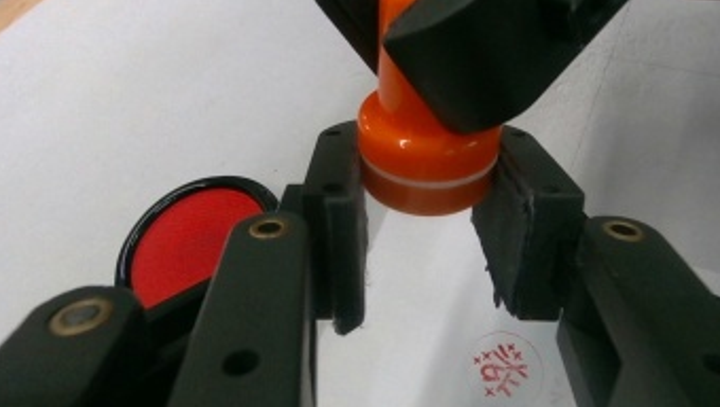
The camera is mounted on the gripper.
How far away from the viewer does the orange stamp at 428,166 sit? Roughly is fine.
About 88 mm
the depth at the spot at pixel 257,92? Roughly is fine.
About 237 mm
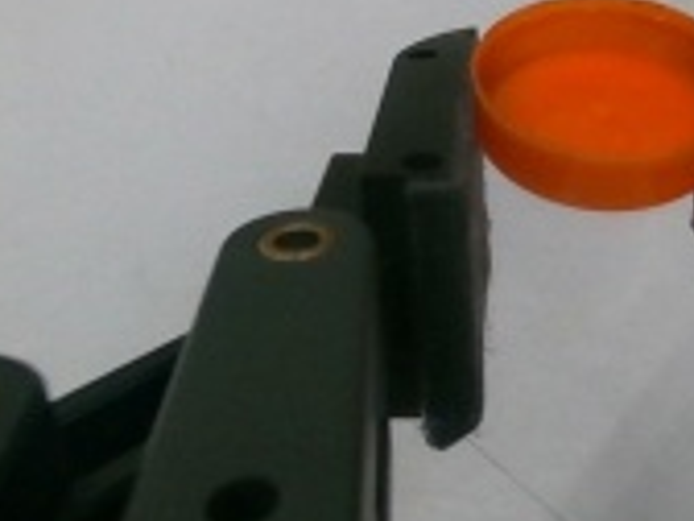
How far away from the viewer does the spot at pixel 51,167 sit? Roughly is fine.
About 212 mm
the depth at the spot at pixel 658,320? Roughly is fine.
About 157 mm
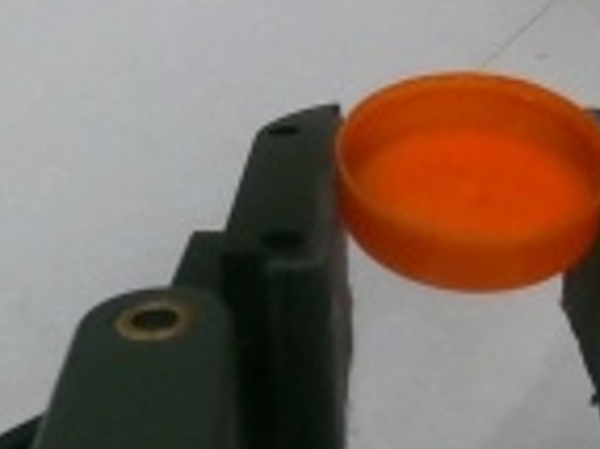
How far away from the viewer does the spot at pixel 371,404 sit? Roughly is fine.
About 153 mm
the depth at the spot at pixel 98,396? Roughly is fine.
About 69 mm
